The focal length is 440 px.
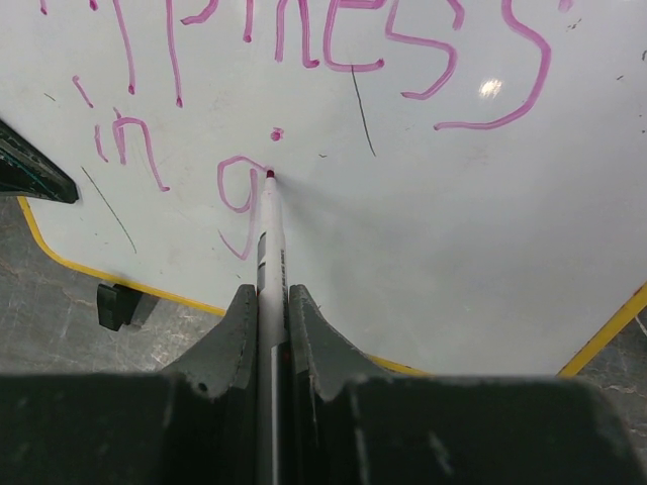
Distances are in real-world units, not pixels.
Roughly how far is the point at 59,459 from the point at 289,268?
0.628ft

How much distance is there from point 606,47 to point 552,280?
93 millimetres

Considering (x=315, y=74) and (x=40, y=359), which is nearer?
(x=315, y=74)

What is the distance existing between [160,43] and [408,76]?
0.10 m

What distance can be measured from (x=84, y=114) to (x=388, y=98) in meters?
0.14

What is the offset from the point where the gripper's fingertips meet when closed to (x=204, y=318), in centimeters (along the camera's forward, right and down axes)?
(12.3, -6.0, 3.1)

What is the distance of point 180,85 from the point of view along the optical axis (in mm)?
172

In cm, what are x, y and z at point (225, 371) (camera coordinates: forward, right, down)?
(7.6, -1.7, 2.3)

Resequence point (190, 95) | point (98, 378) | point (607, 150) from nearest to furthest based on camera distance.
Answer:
point (98, 378) < point (607, 150) < point (190, 95)

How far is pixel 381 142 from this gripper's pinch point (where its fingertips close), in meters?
0.07

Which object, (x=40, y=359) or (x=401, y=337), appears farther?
(x=40, y=359)

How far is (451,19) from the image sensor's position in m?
0.14

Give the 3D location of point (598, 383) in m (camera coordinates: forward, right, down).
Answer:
(0.264, 0.157, 0.081)

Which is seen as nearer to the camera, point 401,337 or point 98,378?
point 98,378

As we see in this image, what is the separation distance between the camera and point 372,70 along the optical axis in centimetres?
15.4

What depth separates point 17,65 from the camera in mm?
180

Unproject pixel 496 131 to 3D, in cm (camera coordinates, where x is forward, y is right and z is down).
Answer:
(15.8, 6.0, -3.9)

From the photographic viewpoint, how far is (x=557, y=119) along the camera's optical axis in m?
0.15

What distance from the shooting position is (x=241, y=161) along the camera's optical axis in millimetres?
188

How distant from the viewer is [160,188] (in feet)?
0.68

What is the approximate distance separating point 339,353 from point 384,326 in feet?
0.48

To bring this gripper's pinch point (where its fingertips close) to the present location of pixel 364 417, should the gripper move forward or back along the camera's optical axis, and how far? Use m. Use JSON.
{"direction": "back", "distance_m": 0.112}

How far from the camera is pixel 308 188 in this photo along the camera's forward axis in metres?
0.19

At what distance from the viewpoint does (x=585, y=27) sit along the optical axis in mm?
134

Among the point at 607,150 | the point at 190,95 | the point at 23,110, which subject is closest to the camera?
the point at 607,150

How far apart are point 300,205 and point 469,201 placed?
70 mm

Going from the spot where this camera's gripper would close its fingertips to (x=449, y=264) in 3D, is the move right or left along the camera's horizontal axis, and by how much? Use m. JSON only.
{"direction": "right", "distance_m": 0.071}
